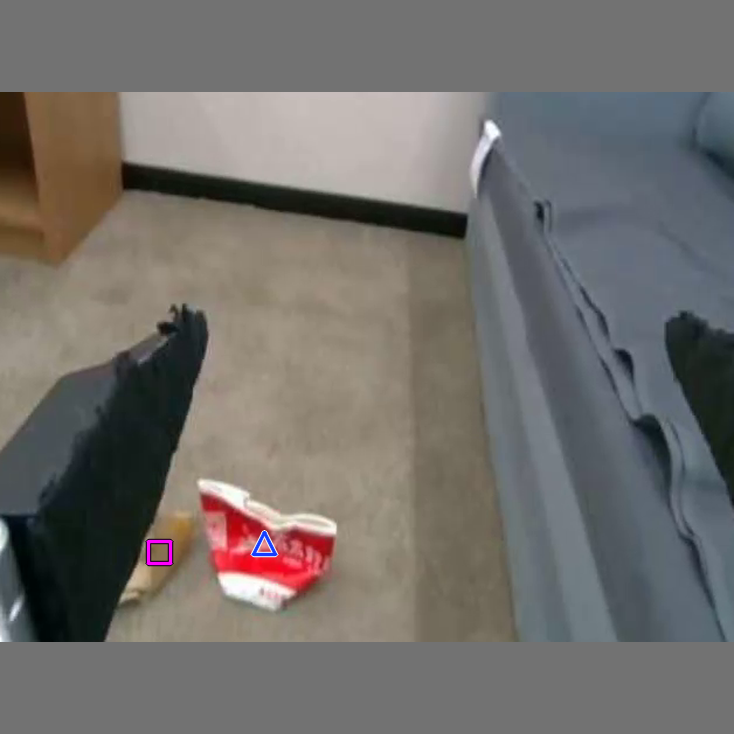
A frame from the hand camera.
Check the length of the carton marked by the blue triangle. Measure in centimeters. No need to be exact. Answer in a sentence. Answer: From one end to the other, the carton marked by the blue triangle is roughly 15cm.
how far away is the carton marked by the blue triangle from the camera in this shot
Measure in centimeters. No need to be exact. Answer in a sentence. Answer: The carton marked by the blue triangle lies at roughly 67cm from the camera.
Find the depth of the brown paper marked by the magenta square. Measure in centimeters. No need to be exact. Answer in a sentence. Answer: From the look of it, the brown paper marked by the magenta square is 66cm from the camera.
